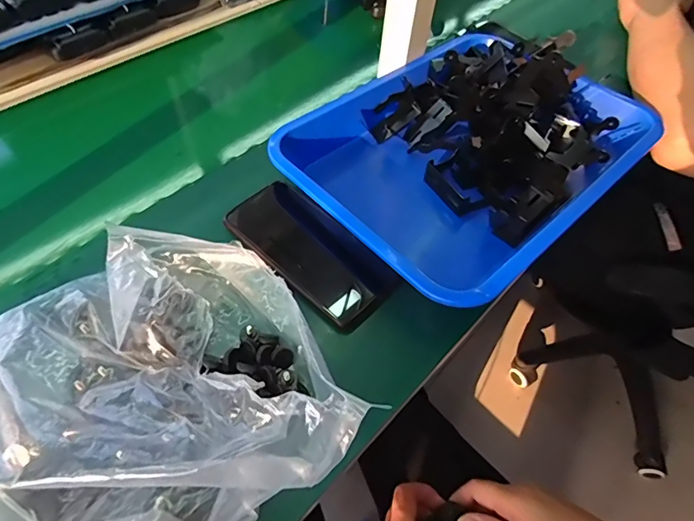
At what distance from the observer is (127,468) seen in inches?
9.51

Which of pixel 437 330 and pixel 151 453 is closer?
pixel 151 453

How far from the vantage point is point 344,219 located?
0.393 meters

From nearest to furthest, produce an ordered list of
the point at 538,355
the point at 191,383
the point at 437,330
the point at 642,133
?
the point at 191,383
the point at 437,330
the point at 642,133
the point at 538,355

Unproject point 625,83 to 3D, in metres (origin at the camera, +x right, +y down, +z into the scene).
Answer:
(0.370, -0.236, 0.596)

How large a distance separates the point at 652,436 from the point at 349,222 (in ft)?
3.380

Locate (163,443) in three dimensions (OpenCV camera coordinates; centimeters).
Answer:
(-9.8, 9.7, 25.5)

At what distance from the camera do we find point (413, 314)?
1.374ft

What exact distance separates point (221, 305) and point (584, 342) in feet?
3.300

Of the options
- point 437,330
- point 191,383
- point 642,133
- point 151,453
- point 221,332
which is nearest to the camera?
point 151,453

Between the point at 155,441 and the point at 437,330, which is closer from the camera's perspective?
the point at 155,441

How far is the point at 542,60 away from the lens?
43.5cm

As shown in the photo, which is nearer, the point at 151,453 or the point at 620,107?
the point at 151,453

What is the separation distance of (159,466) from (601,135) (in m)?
0.548

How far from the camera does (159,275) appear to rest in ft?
1.137

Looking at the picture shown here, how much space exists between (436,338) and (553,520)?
0.517 feet

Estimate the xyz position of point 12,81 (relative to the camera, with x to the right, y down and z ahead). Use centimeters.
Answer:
(-40.6, -21.8, 54.8)

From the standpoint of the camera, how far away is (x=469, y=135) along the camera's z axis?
0.487 meters

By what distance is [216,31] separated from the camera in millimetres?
711

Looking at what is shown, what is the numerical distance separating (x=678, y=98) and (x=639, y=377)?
847 millimetres

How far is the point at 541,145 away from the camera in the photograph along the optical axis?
0.488 meters

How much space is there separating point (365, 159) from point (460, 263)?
15.3 centimetres

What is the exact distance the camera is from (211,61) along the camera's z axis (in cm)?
73.3
